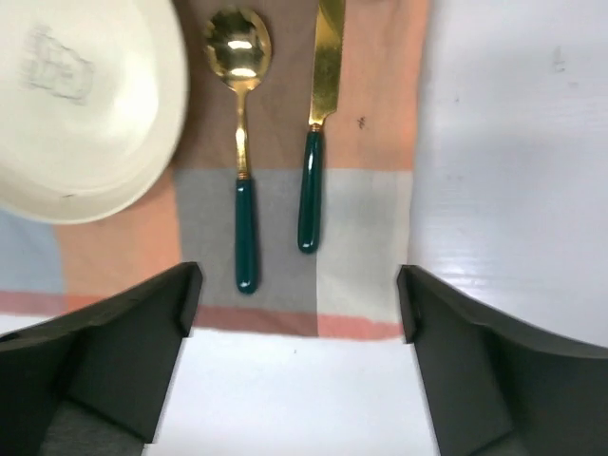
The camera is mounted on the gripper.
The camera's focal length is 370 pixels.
Measure how much further back the point at (486, 20) is relative to the point at (432, 313). In inches, please.
about 3.6 in
Depth of the point at (593, 166) from the viewer (inches)?
about 8.8 in
Give me the range from the camera to the point at (555, 23). In inches, please.
about 8.0 in
Which one is deeper in the image, the point at (363, 402) or the point at (575, 152)?
the point at (363, 402)
What depth would a depth sensor at the camera report for the point at (560, 357) (inches)?
about 2.4 in
